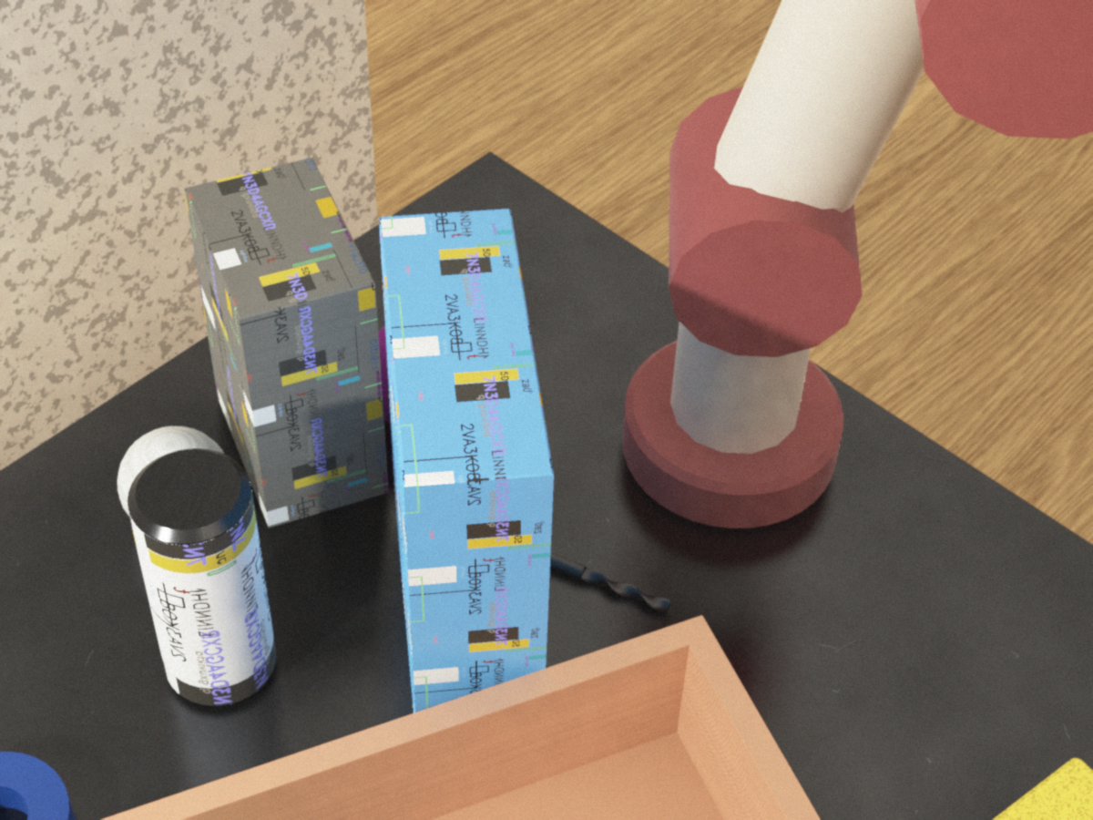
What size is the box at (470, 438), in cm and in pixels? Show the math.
True size ≈ 20.8 cm
Endpoints: (456, 213), (487, 687)
Size in the image = √((487 - 456)² + (687 - 213)²) = 475 px
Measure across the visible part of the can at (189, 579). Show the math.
True size ≈ 5.1 cm
Endpoints: (146, 586), (262, 568)
Size in the image = √((262 - 146)² + (586 - 568)²) = 117 px
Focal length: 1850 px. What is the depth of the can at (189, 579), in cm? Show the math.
Distance from the camera = focal length · true size / size in the image = 1850 · 5.1 / 117 = 80.6 cm
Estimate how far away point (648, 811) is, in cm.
84.4
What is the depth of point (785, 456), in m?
0.946
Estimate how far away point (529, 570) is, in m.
0.754
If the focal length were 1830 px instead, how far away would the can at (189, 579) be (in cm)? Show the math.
Distance from the camera = focal length · true size / size in the image = 1830 · 5.1 / 117 = 79.8 cm
